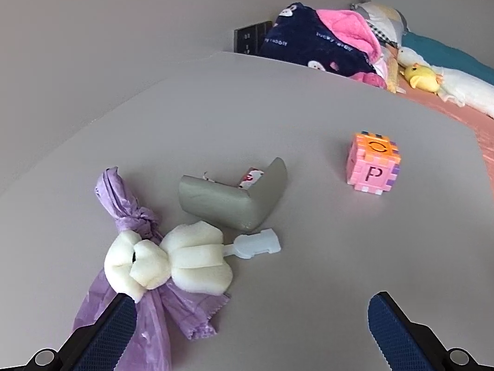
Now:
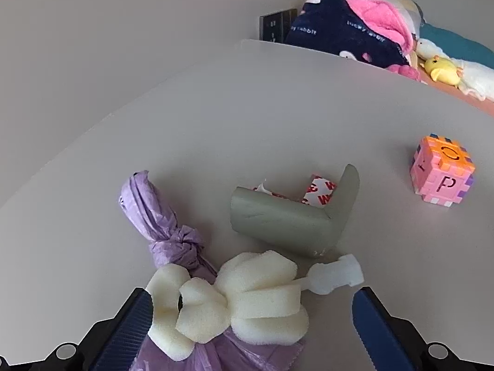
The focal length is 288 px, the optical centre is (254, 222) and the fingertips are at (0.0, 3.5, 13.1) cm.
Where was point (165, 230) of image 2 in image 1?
[128, 210]
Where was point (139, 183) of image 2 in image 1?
[109, 176]
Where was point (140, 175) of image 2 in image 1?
[111, 170]
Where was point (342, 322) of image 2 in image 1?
[263, 283]
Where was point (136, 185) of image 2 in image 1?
[107, 178]
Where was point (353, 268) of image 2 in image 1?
[271, 239]
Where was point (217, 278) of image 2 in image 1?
[162, 241]
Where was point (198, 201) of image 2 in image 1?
[158, 190]
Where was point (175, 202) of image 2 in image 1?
[139, 191]
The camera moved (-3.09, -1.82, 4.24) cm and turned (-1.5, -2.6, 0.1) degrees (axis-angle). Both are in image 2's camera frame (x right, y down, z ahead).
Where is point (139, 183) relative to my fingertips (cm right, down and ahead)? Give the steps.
Same point in image 1: (109, 176)
Lens distortion: too large to triangulate
Depth: about 15.7 cm
Right of the camera: about -6.8 cm
Down from the camera: about -2.3 cm
Offset = (right, down, depth) - fingertips = (-6.8, -2.3, 15.7) - (0.0, 3.5, 13.1) = (-6.8, -5.8, 2.6) cm
Between the fingers? no
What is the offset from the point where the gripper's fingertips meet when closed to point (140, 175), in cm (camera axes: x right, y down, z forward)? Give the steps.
Same point in image 1: (111, 170)
Lens distortion: too large to triangulate
Depth: about 16.0 cm
Right of the camera: about -6.8 cm
Down from the camera: about -2.8 cm
Offset = (right, down, depth) - fingertips = (-6.8, -2.8, 16.0) - (0.0, 3.5, 13.1) = (-6.8, -6.3, 2.9) cm
Between the fingers? no
